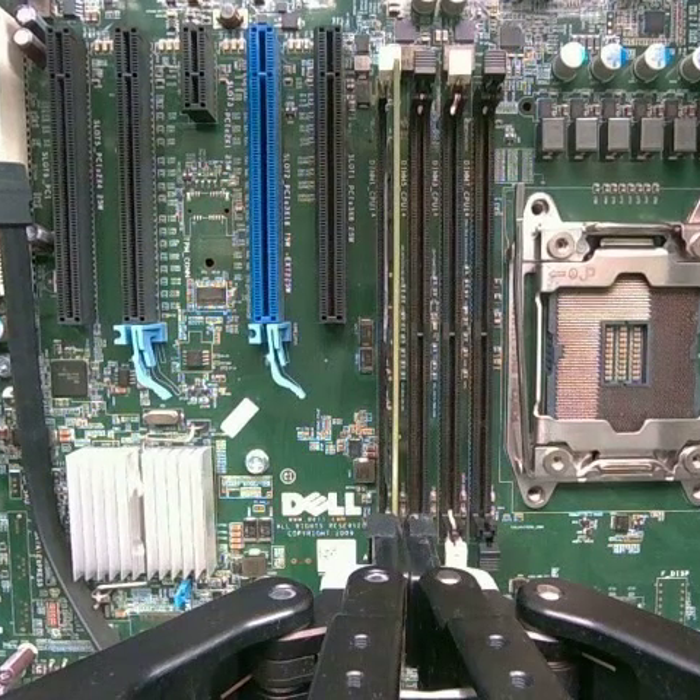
**Tell me whether the CPU socket located at (623, 314) is left or right of the heatsink located at (143, 503) in the image.**
right

**To put the motherboard located at (374, 255) where the heatsink located at (143, 503) is, should it go right or left in the photo?**
left

**Is the heatsink located at (143, 503) thinner than 60 mm in width? Write 1 for yes and 0 for no.**
1

**Given the motherboard located at (374, 255), is the heatsink located at (143, 503) down or up from it in the picture?**
down

**On the screen, which way vertically is the CPU socket located at (623, 314) from the heatsink located at (143, 503)? Up or down?**
up

